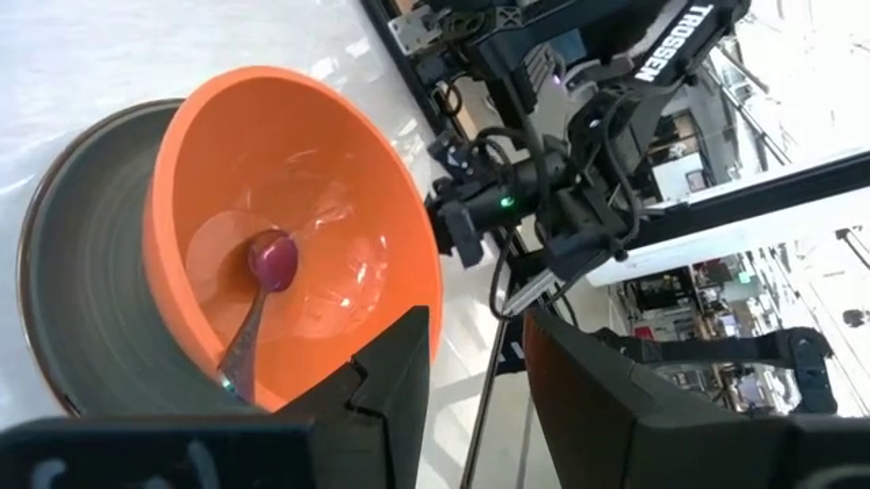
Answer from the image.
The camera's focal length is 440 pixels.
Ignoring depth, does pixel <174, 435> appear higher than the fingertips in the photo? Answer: no
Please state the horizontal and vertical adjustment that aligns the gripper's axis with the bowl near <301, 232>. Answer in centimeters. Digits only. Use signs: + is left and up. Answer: [11.7, -4.8]
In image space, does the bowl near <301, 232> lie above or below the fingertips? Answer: above
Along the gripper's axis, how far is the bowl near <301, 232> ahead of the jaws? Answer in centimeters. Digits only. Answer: 22.5
